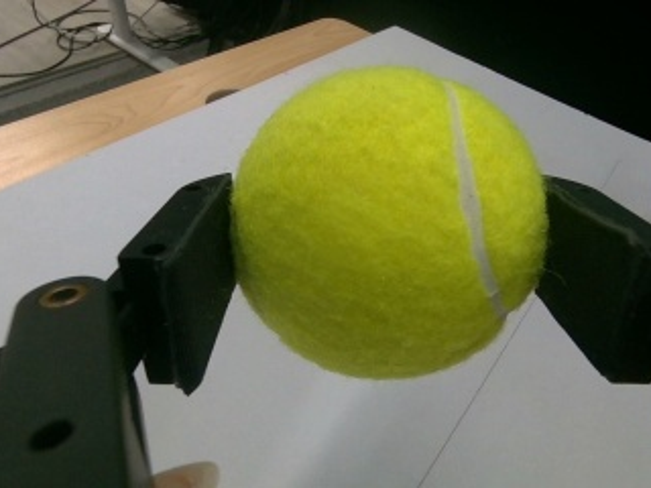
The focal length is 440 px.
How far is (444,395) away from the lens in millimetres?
224

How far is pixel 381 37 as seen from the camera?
0.522 meters

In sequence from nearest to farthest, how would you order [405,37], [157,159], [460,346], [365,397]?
1. [460,346]
2. [365,397]
3. [157,159]
4. [405,37]

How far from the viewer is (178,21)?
6.796ft

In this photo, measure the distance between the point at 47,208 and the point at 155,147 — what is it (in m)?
0.086

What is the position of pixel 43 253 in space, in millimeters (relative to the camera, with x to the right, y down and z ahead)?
(-162, 5, 263)

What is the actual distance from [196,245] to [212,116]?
315 mm

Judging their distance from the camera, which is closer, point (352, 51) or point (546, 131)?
point (546, 131)

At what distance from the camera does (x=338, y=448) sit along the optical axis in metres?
0.202

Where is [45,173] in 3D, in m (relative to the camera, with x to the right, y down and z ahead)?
(-0.188, -0.047, 0.308)

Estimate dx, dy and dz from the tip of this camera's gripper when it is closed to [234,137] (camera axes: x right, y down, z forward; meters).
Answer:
(-0.083, -0.081, 0.251)

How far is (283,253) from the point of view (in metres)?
0.088

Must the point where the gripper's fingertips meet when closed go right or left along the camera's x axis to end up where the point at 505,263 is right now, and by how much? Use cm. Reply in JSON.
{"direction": "right", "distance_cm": 2.3}

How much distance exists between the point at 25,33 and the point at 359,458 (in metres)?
2.285

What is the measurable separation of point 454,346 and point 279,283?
38 millimetres

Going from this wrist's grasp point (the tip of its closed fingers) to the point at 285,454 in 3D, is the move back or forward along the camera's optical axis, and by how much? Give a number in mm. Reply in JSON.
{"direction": "forward", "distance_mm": 91}

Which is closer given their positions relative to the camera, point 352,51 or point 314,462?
point 314,462

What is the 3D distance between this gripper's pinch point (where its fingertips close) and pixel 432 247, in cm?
3.0

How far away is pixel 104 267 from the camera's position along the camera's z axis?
0.260 metres

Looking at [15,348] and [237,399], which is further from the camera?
[237,399]

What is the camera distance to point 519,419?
0.717 ft

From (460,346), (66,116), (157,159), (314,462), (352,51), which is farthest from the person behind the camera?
(352,51)

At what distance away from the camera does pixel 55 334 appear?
0.066m

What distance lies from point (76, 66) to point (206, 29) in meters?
0.564

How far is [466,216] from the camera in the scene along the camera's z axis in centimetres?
7.8

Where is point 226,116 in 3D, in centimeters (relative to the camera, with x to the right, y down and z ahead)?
(-8.2, -10.7, 37.6)
